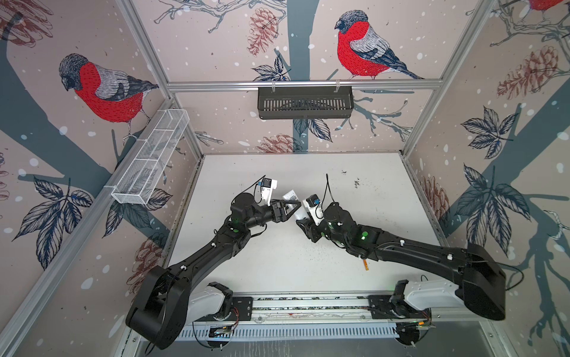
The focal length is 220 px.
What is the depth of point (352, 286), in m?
0.80
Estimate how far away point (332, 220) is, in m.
0.58
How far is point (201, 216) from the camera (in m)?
1.00
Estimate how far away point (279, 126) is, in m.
1.18
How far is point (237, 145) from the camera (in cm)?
126.4
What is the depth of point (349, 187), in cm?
109.4
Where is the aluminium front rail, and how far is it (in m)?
(284, 309), 0.761 m
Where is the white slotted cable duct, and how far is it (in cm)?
(392, 332), 70.4 cm
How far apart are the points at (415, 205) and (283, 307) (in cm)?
74.1
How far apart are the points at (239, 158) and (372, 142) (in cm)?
77.9
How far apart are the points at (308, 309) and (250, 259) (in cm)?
27.8
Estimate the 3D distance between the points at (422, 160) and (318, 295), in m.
0.85
